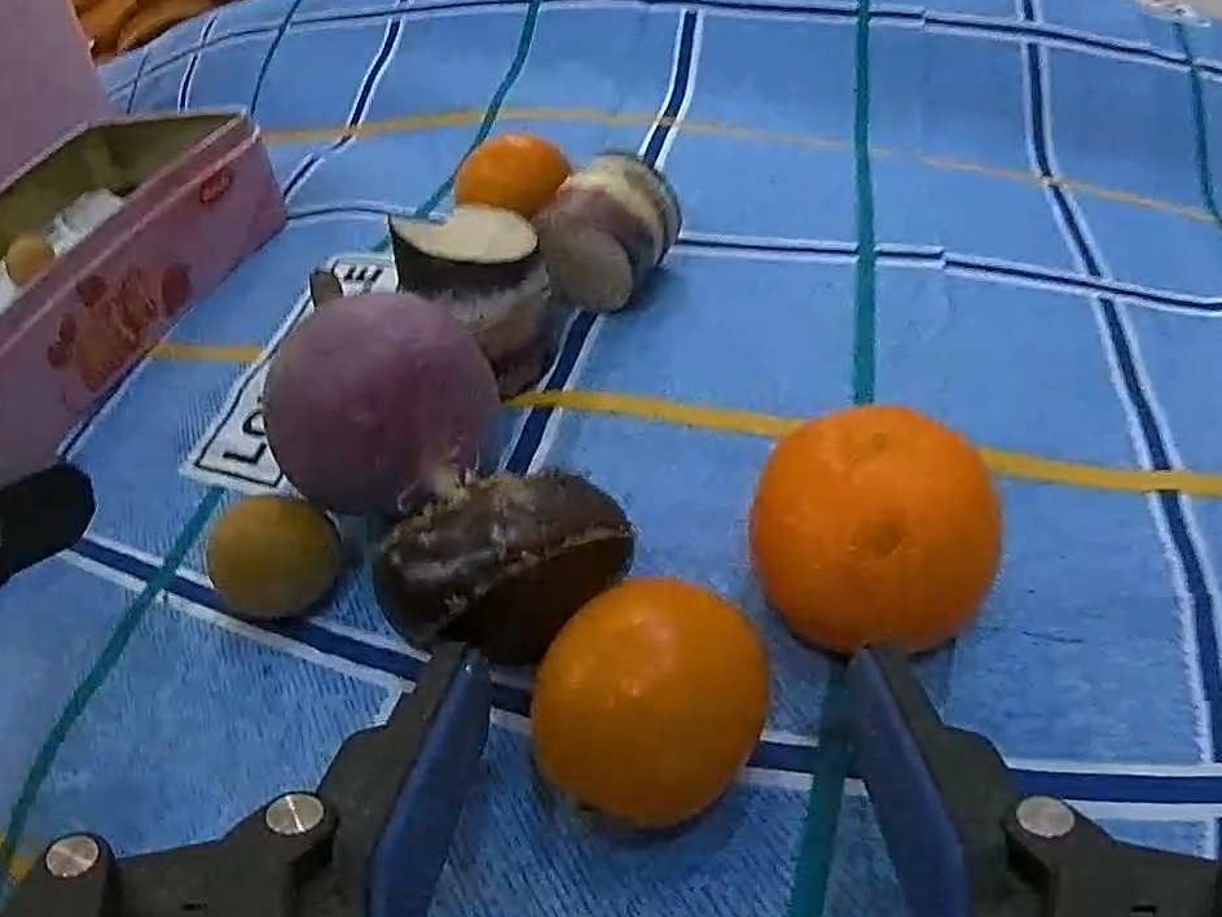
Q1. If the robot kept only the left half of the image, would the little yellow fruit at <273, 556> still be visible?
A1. yes

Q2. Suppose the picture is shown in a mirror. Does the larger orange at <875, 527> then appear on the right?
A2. no

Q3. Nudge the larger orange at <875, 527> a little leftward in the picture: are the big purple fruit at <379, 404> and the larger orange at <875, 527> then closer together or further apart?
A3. closer together

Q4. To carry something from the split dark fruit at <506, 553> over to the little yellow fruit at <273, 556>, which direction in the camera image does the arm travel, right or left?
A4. left

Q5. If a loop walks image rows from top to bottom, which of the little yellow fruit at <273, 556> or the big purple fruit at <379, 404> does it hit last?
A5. the little yellow fruit

